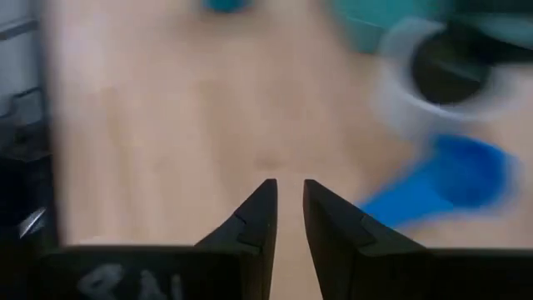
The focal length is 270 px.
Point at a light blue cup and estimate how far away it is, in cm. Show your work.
Location: (460, 179)
Opposite edges: (384, 188), (508, 162)
Size in the image = sqrt((508 - 384)^2 + (188 - 162)^2) = 127 px
Physical size ≈ 10.1 cm
Depth = focal length * physical size / size in the image = 270 * 10.1 / 127 = 21.5 cm
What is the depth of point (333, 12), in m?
0.324
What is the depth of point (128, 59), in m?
0.343
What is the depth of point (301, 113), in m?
0.291
